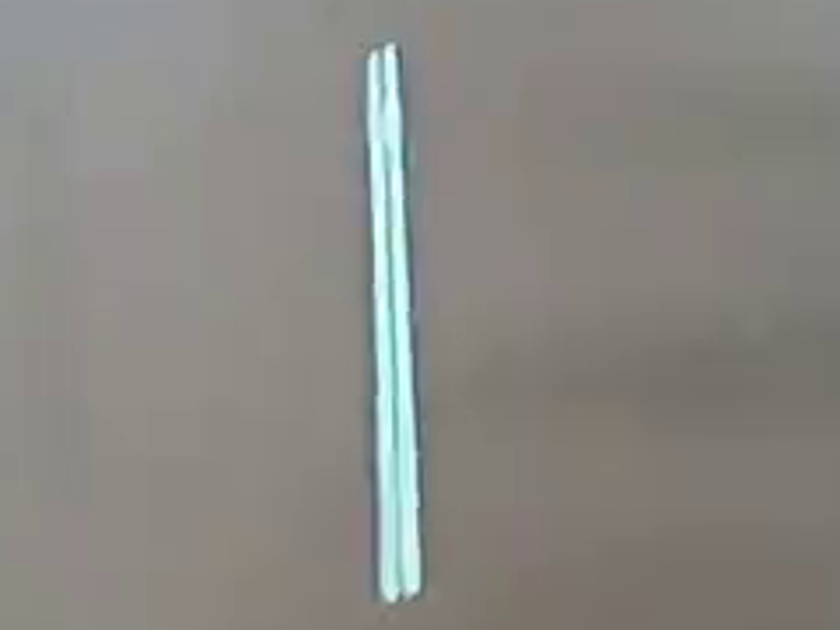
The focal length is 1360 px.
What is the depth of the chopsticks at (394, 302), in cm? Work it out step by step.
True size ≈ 23.3 cm
Edge pixels: (388, 43), (401, 603)
Size in pixels = √((401 − 388)² + (603 − 43)²) = 560 px
Distance from the camera = focal length × true size / size in pixels = 1360 × 23.3 / 560 = 56.6 cm
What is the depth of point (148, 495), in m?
0.569
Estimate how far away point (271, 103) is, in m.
0.534
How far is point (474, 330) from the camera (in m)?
0.556
